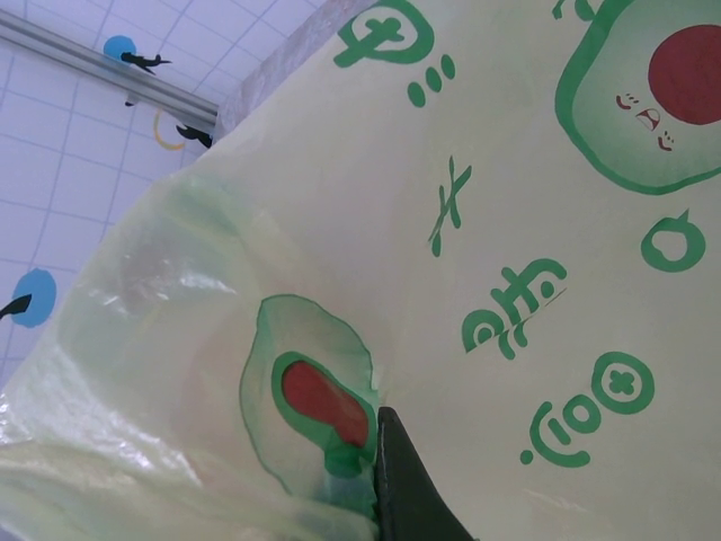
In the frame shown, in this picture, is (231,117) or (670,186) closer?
(670,186)

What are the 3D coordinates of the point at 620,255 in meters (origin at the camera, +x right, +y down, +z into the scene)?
(0.120, -0.007, 0.206)

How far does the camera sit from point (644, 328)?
19.6 cm

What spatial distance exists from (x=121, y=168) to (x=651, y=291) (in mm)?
764

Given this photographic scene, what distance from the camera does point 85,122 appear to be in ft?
2.264

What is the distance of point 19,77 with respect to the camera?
63.9cm

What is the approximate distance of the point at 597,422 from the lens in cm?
20.0

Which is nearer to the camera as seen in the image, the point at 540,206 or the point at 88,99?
the point at 540,206

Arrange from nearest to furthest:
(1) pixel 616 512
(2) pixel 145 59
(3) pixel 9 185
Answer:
(1) pixel 616 512
(3) pixel 9 185
(2) pixel 145 59

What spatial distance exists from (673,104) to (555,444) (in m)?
0.166

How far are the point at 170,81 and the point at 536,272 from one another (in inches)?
29.17

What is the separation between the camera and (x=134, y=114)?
73.9 cm

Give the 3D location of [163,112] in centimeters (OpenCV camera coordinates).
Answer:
(-35.4, -28.0, 77.2)

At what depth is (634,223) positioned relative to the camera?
0.204 meters

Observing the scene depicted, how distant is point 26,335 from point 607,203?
72.8cm

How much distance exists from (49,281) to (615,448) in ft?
2.391

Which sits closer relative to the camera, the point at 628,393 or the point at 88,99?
the point at 628,393

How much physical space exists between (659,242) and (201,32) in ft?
2.132

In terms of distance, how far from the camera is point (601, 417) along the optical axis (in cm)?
19.9

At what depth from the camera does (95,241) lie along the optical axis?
0.683m

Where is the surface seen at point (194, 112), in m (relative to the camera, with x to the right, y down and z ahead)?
(-0.303, -0.282, 0.779)

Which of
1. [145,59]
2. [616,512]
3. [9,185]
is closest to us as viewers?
[616,512]

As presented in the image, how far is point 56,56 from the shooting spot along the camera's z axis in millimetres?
656
